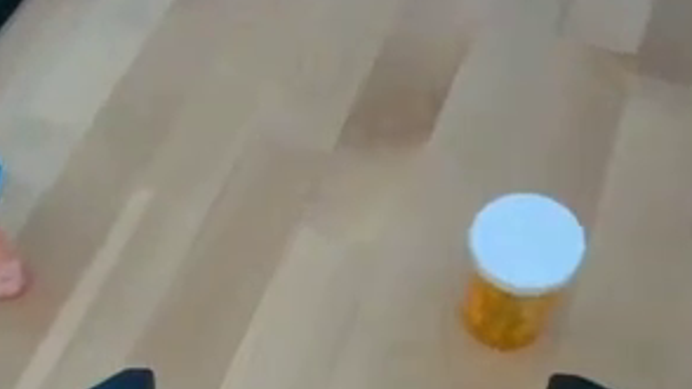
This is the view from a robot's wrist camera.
Tell me how wide the white cap at x=523, y=234 is. I need it in inches. Tell me briefly.
roughly 1.8 inches
